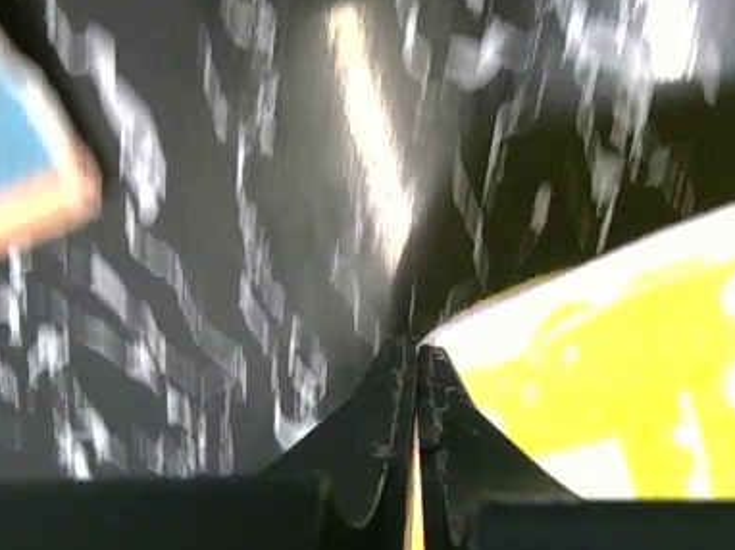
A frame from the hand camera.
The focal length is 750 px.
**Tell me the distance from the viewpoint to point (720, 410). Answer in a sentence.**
The z-distance from the camera to point (720, 410) is 23.4 cm.

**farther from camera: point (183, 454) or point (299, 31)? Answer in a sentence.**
Comparing point (183, 454) with point (299, 31), the object at greater depth is point (183, 454).

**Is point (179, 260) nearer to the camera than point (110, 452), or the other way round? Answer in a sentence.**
Of point (110, 452) and point (179, 260), nearest the camera position is point (179, 260).

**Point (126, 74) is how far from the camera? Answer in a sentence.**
Along the camera's viewing axis, point (126, 74) is 22.2 cm out.

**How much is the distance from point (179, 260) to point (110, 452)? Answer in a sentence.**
The vector from point (179, 260) to point (110, 452) has a length of 9.5 cm.

